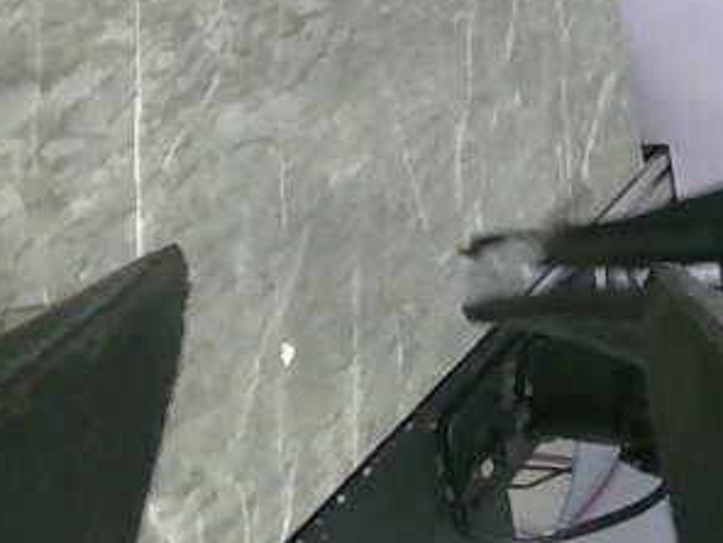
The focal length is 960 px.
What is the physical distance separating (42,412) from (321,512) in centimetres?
34.6

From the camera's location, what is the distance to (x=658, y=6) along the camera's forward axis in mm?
712

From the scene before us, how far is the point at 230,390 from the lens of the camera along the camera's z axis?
1.274 feet

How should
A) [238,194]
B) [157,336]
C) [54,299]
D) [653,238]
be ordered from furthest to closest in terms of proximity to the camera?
[238,194] > [54,299] > [653,238] > [157,336]

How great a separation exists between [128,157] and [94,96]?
0.081ft

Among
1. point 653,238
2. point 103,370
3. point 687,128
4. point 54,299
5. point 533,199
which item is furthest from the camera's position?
point 687,128

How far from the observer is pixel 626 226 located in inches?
8.91

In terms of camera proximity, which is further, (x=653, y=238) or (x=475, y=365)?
(x=475, y=365)

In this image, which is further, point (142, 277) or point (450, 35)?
point (450, 35)

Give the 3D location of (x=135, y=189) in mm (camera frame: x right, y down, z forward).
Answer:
(-79, -30, 345)

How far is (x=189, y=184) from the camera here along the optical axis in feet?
1.20

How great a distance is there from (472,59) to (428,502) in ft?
0.78

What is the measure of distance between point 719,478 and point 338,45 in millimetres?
350

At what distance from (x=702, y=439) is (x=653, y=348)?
0.091 feet

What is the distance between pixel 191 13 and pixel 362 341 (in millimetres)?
173

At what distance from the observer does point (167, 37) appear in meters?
0.35

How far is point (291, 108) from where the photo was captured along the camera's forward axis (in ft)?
1.33

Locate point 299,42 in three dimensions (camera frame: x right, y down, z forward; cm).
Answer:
(-2.7, -9.9, 40.8)

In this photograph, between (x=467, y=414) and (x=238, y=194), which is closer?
(x=238, y=194)

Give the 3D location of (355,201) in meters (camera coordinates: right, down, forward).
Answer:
(-0.002, -0.033, 0.446)

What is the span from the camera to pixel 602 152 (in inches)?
26.55

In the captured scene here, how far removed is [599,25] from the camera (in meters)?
0.66

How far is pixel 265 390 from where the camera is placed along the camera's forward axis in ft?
1.32
